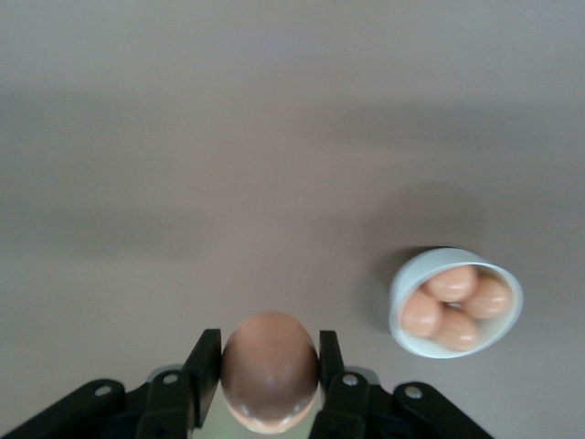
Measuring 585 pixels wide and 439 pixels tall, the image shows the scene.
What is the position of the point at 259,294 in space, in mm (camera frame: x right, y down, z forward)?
(-37, 78, 372)

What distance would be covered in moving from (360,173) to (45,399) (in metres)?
0.466

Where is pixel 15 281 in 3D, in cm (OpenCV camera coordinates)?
(-28.3, 6.1, 35.5)

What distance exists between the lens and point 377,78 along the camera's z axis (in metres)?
0.279

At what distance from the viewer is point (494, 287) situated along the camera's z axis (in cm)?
33.1

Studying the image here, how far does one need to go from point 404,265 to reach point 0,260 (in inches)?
15.72

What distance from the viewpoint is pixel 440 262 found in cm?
32.0

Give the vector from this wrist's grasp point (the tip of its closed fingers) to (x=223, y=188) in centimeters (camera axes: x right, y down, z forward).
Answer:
(-5.3, -8.8, 15.3)

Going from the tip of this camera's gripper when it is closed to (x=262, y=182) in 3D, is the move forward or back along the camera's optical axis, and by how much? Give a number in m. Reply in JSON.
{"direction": "forward", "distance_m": 0.152}

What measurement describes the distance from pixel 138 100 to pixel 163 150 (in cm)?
4.3

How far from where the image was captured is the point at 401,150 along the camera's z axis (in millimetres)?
306

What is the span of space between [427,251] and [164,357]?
1.034 ft

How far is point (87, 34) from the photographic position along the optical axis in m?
0.259

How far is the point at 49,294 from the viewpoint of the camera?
364 mm

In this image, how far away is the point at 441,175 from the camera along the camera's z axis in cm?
31.7

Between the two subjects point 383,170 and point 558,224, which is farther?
point 558,224

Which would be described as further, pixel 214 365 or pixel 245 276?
pixel 245 276

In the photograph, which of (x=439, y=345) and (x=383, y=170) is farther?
(x=439, y=345)

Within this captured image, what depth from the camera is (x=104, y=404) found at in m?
0.102

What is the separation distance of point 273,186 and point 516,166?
219 mm

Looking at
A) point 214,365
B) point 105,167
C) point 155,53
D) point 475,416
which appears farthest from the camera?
point 475,416

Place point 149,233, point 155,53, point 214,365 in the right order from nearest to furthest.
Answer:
point 214,365, point 155,53, point 149,233

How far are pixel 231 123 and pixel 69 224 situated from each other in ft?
0.601

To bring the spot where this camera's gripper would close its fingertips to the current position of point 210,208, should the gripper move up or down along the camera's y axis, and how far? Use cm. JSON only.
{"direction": "up", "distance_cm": 7.1}

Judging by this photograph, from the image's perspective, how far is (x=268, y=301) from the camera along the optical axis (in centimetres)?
37.6

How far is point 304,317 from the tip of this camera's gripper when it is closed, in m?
0.230

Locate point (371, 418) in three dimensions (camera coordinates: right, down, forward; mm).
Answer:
(23, 59, 104)
